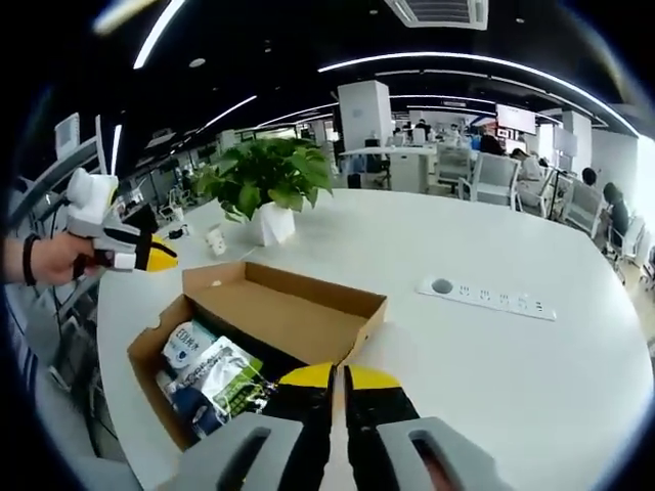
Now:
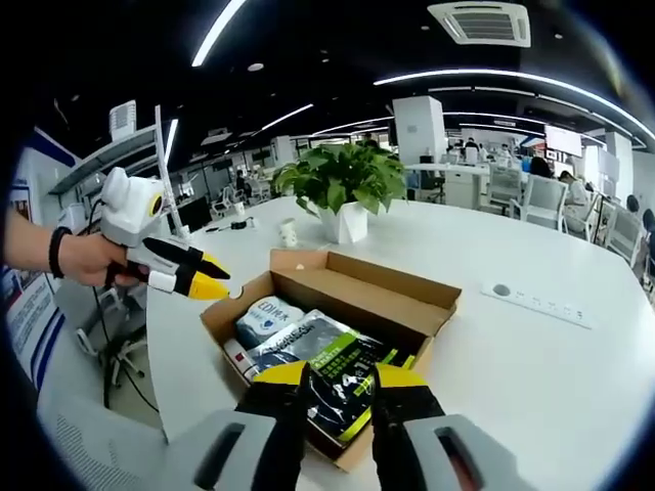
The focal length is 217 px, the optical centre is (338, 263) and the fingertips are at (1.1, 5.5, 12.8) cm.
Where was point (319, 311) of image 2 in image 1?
[227, 338]
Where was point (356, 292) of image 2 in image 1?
[272, 308]
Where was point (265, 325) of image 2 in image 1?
[180, 357]
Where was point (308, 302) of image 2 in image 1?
[221, 325]
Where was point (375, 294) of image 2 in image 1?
[293, 308]
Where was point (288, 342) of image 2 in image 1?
[197, 376]
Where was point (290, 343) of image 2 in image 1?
[198, 377]
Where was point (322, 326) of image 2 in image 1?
[228, 357]
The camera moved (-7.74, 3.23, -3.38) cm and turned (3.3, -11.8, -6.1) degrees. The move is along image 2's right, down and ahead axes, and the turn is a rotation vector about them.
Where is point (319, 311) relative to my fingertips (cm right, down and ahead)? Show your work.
Same point in image 1: (227, 338)
Lens distortion: too large to triangulate
Depth ≈ 29.9 cm
Right of the camera ≈ -2.7 cm
Down from the camera ≈ 6.8 cm
Offset = (right, down, depth) − fingertips = (-2.7, 6.8, 29.9) − (1.1, 5.5, 12.8) = (-3.8, 1.3, 17.1) cm
Is that point where the fingertips would close? no
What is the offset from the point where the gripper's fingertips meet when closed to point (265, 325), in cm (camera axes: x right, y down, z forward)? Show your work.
Same point in image 1: (180, 357)
Lens distortion: too large to triangulate
Depth ≈ 28.2 cm
Right of the camera ≈ -10.2 cm
Down from the camera ≈ 8.7 cm
Offset = (right, down, depth) − fingertips = (-10.2, 8.7, 28.2) − (1.1, 5.5, 12.8) = (-11.3, 3.2, 15.4) cm
Is that point where the fingertips would close? no
